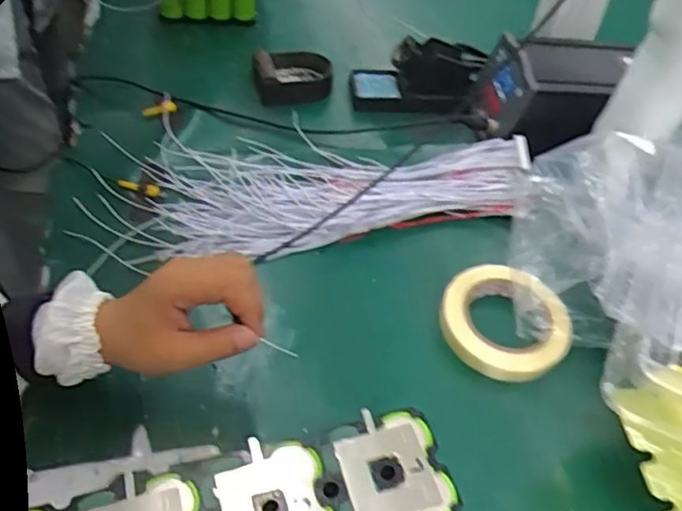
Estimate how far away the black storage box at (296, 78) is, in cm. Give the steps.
Endpoints: (252, 77), (332, 77)
Real size ≈ 10.8 cm
Apparent size = 332 - 252 = 80 px
Focal length ≈ 630 px
Depth = focal length × real size / apparent size = 630 × 10.8 / 80 = 85.0 cm
